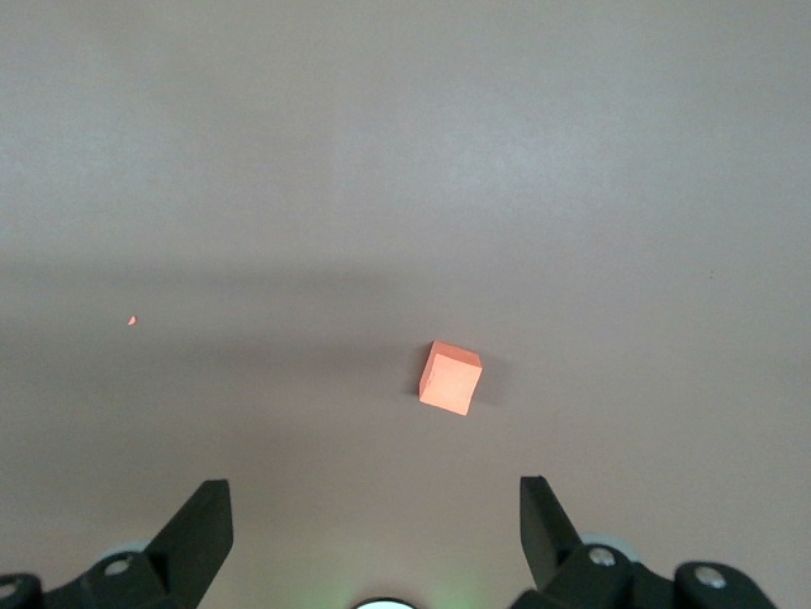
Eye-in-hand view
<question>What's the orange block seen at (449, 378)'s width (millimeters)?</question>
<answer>About 65 millimeters across.</answer>
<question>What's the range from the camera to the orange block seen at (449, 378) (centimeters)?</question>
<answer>Estimated at 57.5 centimeters.</answer>
